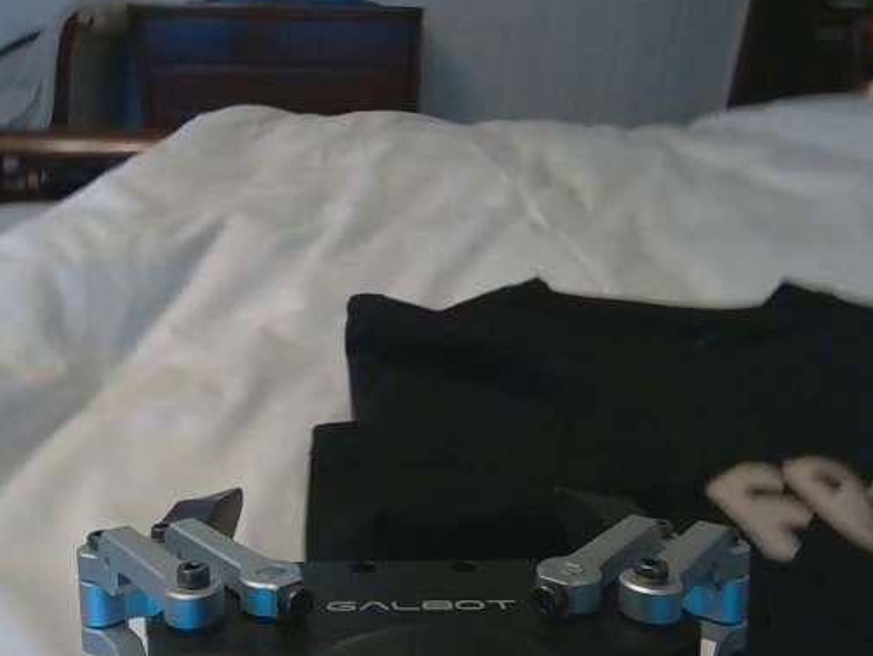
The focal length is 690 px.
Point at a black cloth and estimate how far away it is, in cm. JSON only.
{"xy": [505, 397], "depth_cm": 33.7}
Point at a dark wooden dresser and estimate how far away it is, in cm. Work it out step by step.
Location: (327, 58)
Endpoints: (138, 67), (418, 58)
Size in pixels = sqrt((418 - 138)^2 + (67 - 58)^2) = 280 px
Physical size ≈ 112.0 cm
Distance = focal length * physical size / size in pixels = 690 * 112.0 / 280 = 276.0 cm
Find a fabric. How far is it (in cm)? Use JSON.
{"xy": [129, 354], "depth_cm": 42.2}
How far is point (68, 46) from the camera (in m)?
2.47
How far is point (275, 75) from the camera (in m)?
2.76
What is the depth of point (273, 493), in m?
0.28
